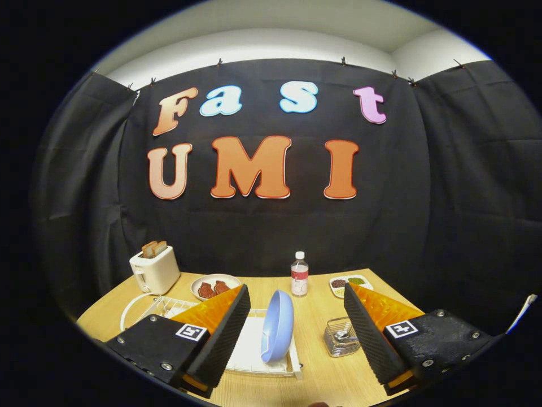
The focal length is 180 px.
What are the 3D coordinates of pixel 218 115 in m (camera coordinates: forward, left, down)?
(0.749, 0.256, -0.471)

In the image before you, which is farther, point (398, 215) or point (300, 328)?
point (398, 215)

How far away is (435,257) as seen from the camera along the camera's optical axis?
62.7 cm

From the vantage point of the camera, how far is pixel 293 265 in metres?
0.557

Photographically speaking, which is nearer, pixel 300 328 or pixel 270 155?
pixel 300 328

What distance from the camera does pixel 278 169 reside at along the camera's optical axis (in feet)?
2.472

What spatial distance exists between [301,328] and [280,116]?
0.896 metres

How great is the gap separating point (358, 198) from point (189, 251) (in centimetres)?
84.2

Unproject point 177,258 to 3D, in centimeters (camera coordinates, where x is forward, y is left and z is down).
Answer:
(82.4, 48.8, 30.8)

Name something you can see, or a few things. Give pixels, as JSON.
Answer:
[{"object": "dish rack", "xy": [266, 362]}, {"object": "basket", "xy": [340, 339]}]

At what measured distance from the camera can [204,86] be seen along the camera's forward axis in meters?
0.738

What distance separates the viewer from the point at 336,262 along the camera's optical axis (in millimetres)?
783

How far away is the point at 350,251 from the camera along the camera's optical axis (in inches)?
30.57

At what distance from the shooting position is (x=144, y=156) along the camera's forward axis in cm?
78.8

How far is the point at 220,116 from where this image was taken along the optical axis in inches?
29.52

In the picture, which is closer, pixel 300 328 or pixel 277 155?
pixel 300 328

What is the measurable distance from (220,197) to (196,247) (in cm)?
29.9

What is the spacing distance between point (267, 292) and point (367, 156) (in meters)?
0.776
